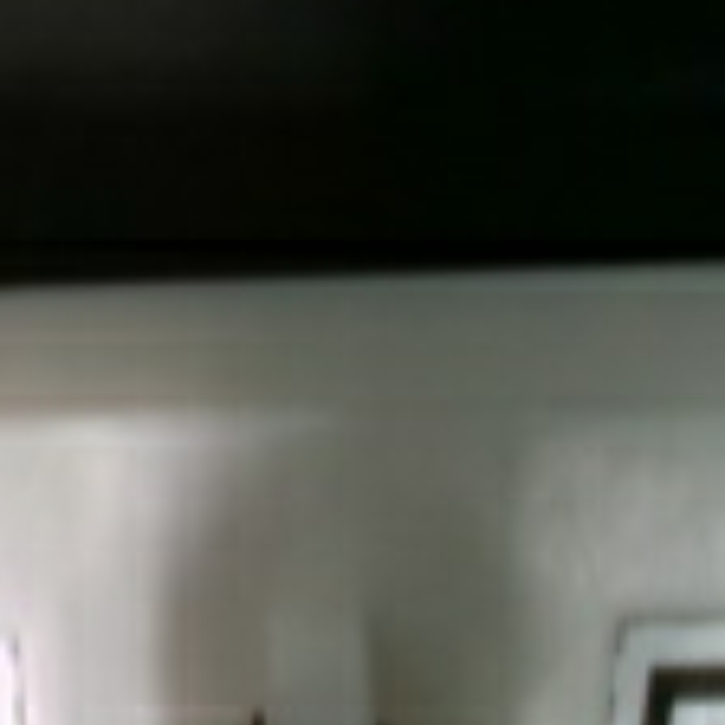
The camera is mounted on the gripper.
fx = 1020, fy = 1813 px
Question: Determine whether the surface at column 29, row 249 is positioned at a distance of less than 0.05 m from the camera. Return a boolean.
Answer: False

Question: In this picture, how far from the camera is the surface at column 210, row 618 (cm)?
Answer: Estimated at 7.3 cm.

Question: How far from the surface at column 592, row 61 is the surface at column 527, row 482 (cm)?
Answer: About 2.5 cm.

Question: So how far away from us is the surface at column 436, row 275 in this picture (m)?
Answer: The camera is 0.089 m from the surface at column 436, row 275.

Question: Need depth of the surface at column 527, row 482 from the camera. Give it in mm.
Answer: It's about 73 mm away.

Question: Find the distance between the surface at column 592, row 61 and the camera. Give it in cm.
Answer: Depth: 8.8 cm.

